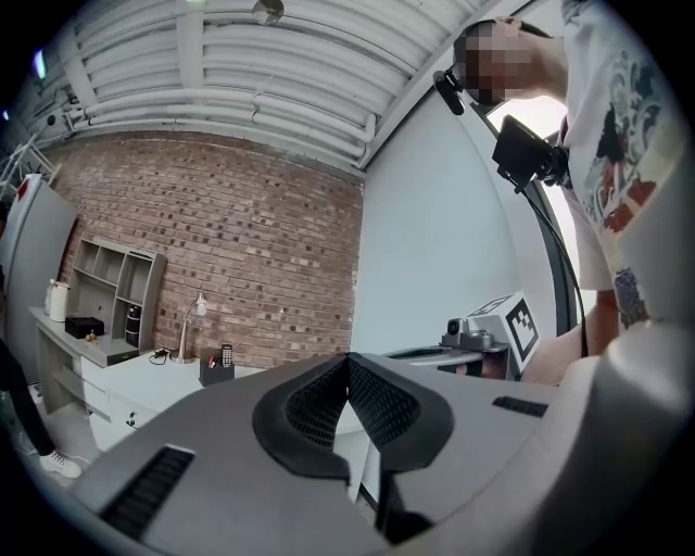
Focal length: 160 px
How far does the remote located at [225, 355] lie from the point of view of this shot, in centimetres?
64.0 cm, roughly.

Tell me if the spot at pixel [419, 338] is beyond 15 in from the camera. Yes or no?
Yes

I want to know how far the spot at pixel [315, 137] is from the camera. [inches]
Approximately 43.1 in.

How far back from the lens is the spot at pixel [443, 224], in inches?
Depth: 30.1 in.

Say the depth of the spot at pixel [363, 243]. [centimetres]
About 135.8 cm from the camera.

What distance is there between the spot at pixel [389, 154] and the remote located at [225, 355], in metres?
Roughly 1.943 m.

